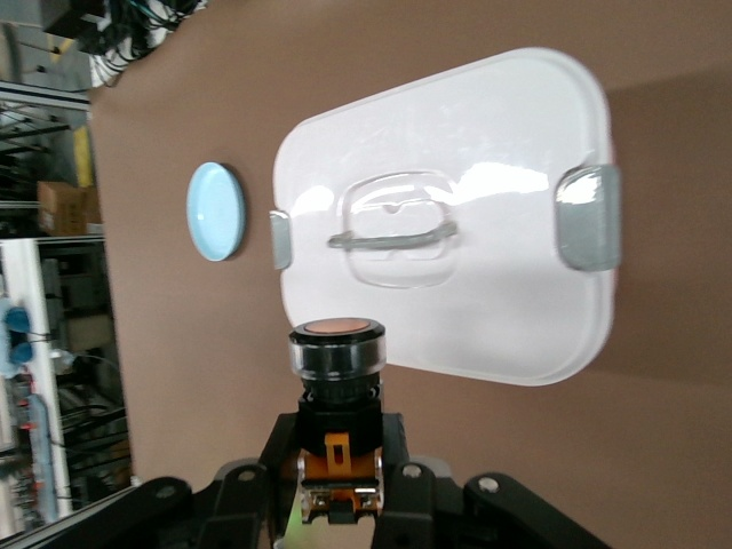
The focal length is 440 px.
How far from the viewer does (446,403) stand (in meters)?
0.55

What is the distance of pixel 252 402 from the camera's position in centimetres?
85.0

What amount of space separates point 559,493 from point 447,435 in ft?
0.46

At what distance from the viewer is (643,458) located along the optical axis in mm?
411

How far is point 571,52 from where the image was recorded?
41.2 centimetres

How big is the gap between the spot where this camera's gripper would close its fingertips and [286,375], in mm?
626

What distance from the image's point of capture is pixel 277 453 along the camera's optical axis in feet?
0.43

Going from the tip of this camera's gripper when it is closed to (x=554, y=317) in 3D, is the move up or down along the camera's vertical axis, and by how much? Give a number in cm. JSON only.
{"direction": "up", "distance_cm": 3.2}

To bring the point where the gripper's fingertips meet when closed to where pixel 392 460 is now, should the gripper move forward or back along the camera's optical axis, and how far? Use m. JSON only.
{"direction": "back", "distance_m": 0.038}

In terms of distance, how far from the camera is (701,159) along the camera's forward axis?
0.36 meters

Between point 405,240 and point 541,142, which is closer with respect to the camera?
point 541,142

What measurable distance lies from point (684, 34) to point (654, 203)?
135 mm

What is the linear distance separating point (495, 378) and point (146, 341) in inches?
42.47

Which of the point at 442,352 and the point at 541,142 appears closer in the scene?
the point at 541,142

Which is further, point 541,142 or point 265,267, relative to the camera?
point 265,267

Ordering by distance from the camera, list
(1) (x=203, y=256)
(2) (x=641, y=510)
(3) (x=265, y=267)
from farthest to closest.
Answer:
(1) (x=203, y=256) > (3) (x=265, y=267) > (2) (x=641, y=510)

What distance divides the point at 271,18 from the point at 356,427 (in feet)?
2.35

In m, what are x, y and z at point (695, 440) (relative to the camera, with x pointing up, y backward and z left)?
(-0.144, -0.382, -0.285)

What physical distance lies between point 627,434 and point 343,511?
0.38 m

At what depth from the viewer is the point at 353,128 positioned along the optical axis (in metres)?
0.39

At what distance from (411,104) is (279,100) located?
0.41m

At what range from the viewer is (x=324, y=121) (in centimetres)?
41.5

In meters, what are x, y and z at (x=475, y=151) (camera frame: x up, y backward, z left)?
(0.091, -0.321, -0.077)

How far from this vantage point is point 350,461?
151mm

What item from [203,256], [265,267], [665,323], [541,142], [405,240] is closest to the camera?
[541,142]

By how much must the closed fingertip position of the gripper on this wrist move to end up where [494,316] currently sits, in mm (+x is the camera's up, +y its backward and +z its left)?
(30, -164, -104)

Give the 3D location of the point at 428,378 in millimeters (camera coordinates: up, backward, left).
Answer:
(-130, -567, -76)
